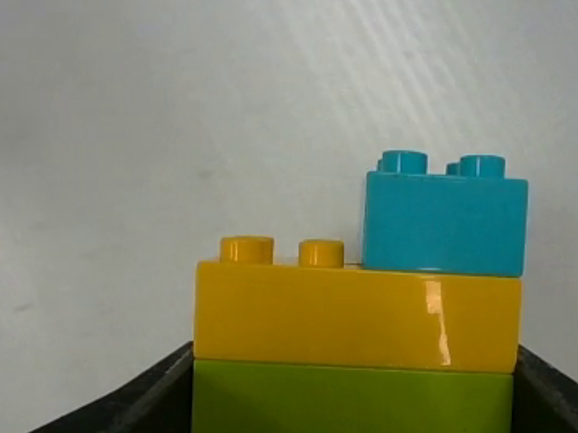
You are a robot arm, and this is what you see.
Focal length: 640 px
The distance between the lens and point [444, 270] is 11.9 cm.
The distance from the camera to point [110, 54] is 20.5 cm.
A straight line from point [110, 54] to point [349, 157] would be 8.0 cm long.
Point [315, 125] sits 19.8 cm from the camera.
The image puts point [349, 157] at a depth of 19.7 cm.
